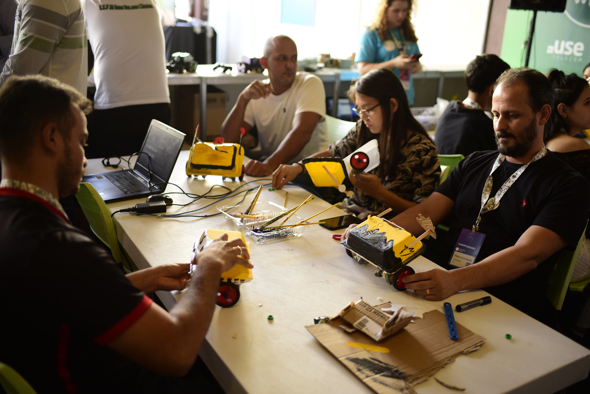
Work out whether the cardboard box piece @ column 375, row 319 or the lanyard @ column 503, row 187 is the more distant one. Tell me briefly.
I think the lanyard.
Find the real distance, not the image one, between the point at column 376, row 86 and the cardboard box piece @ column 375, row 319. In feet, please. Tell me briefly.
They're about 3.5 feet apart.
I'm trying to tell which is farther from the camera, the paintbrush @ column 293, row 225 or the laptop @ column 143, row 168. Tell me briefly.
The laptop is the more distant one.
